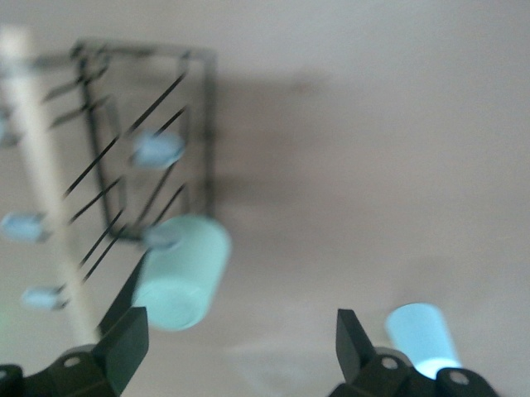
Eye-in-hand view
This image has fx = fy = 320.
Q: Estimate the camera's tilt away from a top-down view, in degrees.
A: 28
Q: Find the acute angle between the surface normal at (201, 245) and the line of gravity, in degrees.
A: 85
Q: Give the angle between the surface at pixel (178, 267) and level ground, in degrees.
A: 80
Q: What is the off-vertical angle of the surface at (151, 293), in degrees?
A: 83
